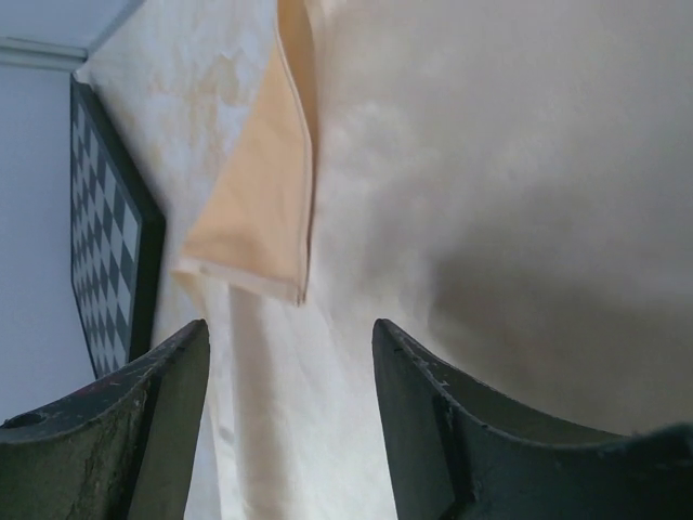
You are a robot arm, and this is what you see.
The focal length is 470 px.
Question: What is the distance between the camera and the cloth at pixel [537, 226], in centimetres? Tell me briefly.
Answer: Estimated at 11.7 centimetres.

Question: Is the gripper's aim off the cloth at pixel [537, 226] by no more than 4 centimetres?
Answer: No.

